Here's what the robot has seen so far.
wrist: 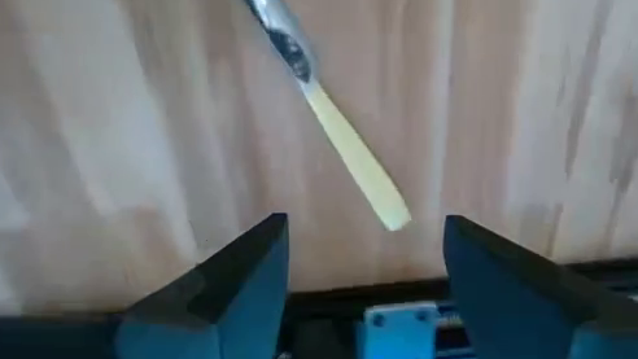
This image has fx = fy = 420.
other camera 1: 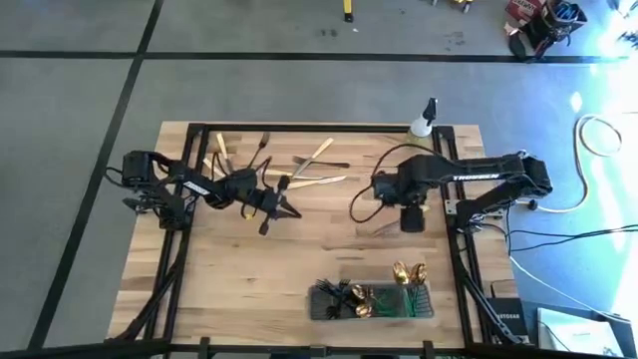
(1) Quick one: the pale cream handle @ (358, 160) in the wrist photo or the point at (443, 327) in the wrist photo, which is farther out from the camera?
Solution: point at (443, 327) in the wrist photo
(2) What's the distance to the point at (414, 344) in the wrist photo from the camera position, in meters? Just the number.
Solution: 0.302
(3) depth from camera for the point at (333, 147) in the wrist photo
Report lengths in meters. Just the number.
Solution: 0.251
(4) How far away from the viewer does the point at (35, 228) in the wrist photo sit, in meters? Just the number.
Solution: 0.265
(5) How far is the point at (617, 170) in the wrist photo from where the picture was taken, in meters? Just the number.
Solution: 0.272
